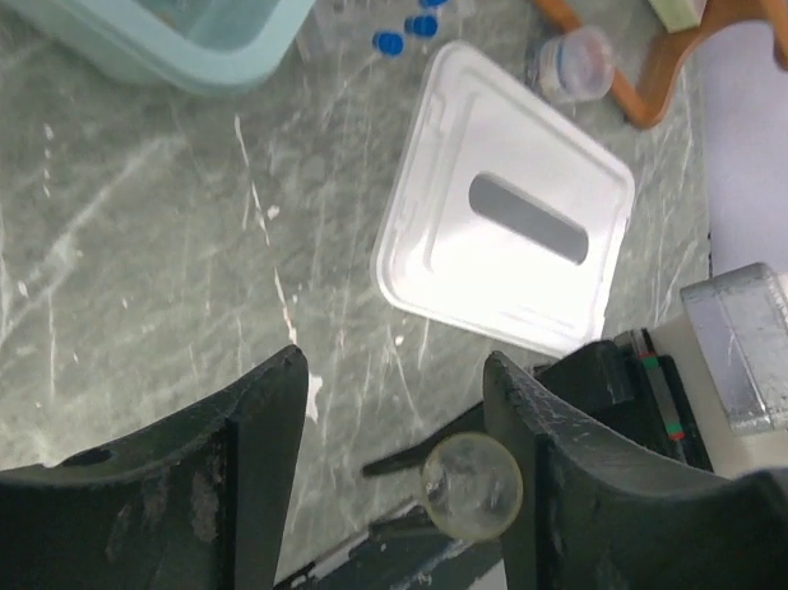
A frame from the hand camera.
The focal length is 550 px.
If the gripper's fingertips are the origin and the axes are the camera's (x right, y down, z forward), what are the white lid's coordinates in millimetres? (86, -89, 322)
